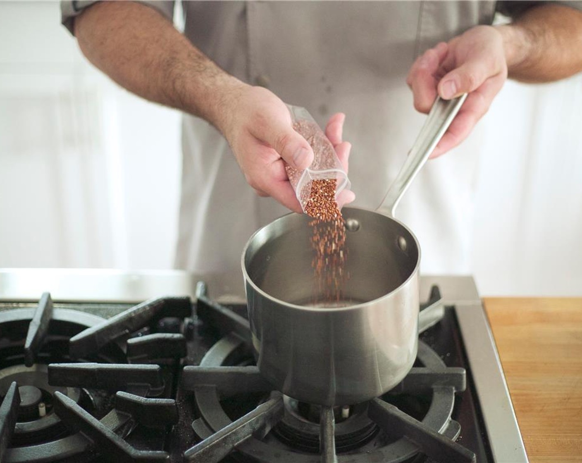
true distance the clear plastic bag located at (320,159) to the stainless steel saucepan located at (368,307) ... 26.4 centimeters
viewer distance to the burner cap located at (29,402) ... 94.4 centimeters
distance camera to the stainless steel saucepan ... 82.7 centimeters
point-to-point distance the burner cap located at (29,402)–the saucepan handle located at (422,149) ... 45.6 centimeters
